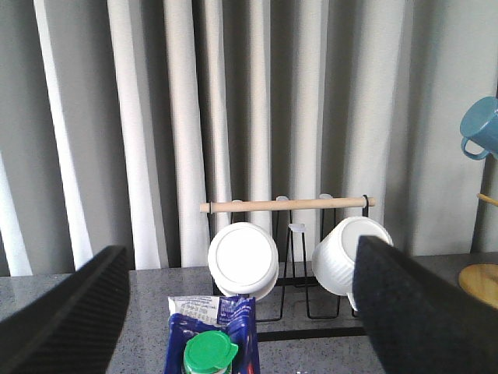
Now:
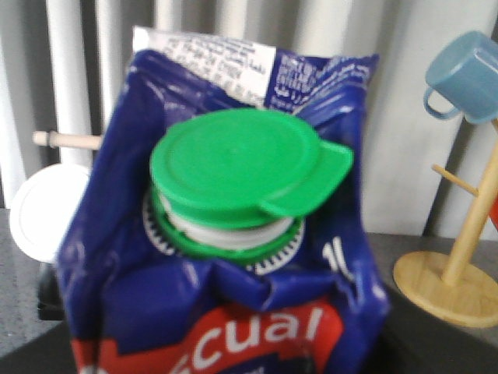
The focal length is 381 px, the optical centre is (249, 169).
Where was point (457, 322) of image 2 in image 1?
out of view
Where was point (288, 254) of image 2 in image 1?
out of view
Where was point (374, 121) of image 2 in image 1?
[418, 166]
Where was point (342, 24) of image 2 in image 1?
[391, 101]
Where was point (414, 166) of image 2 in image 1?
[455, 196]
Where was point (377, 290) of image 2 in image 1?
out of view
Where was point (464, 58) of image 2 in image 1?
[488, 117]
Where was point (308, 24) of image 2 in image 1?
[365, 104]
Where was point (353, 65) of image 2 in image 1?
moved
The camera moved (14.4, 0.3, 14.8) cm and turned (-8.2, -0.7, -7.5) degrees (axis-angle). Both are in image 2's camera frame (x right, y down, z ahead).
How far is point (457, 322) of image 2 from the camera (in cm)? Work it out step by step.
Match in image 1: out of view, so can't triangulate
Depth ≈ 42.8 cm
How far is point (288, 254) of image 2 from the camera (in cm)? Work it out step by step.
Match in image 1: out of view, so can't triangulate
Depth ≈ 7.0 cm
